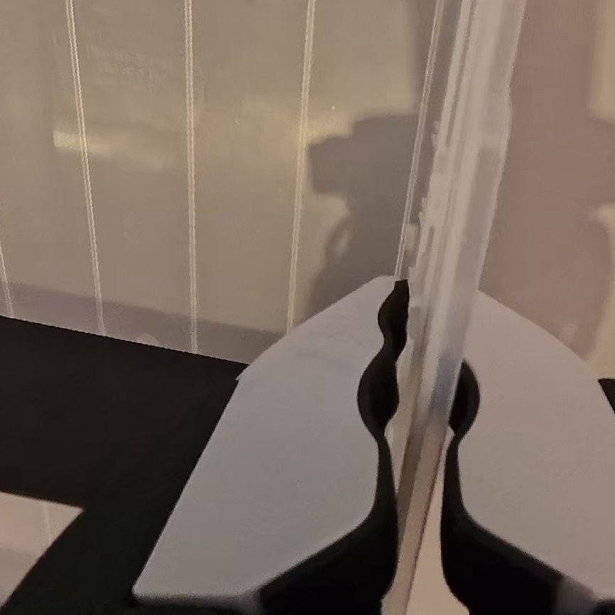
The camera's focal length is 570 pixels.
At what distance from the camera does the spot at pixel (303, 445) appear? Depth: 85 millimetres.
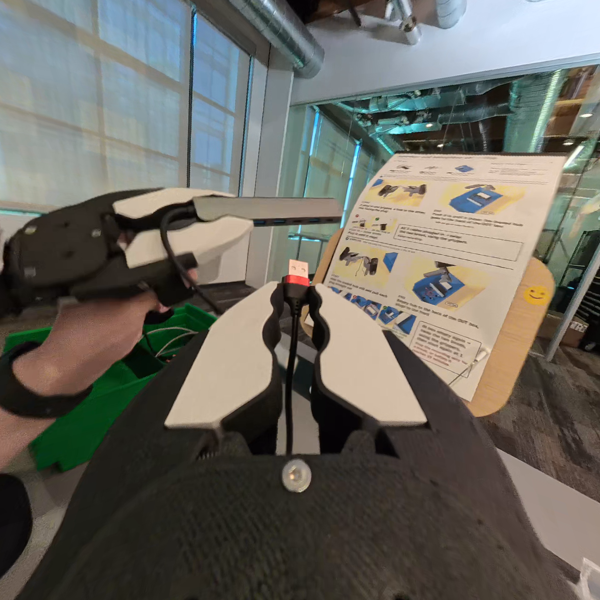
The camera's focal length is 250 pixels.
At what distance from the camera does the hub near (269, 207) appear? Depth: 207 millimetres.
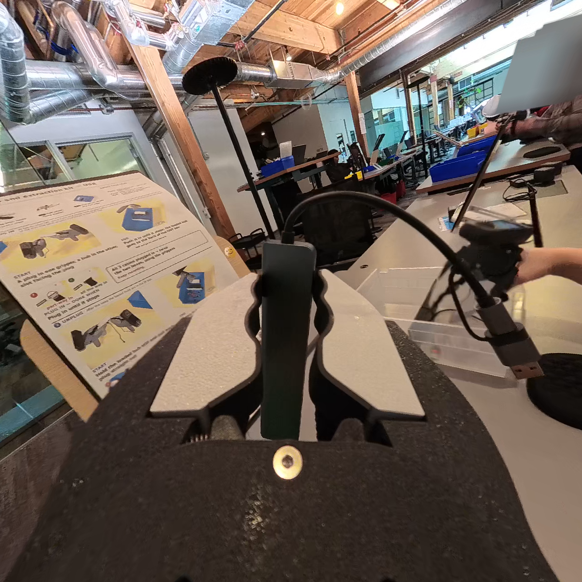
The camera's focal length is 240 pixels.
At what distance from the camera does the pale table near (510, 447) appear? Depth: 309 millimetres.
